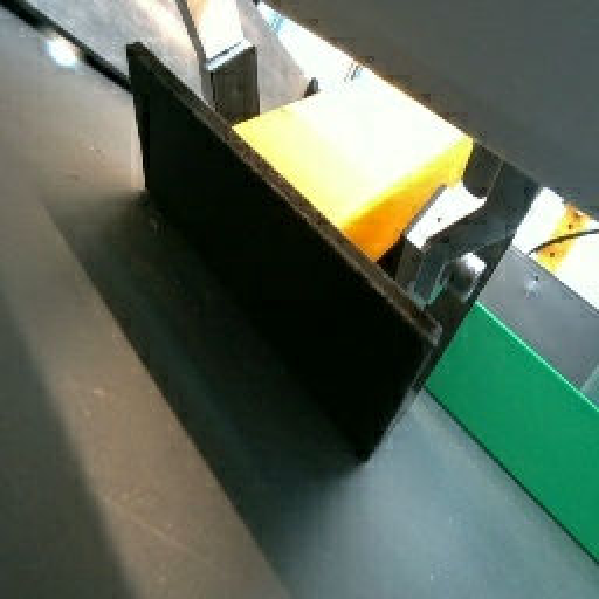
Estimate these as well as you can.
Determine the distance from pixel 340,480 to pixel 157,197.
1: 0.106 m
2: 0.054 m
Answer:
1
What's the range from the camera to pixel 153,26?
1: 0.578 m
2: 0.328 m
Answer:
2
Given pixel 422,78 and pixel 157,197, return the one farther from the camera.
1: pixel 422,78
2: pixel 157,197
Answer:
2
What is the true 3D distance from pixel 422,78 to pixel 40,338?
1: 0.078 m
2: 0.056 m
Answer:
1
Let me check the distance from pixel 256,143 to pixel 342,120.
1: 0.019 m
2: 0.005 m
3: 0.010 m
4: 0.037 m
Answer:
4
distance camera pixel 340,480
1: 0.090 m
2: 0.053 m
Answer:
1
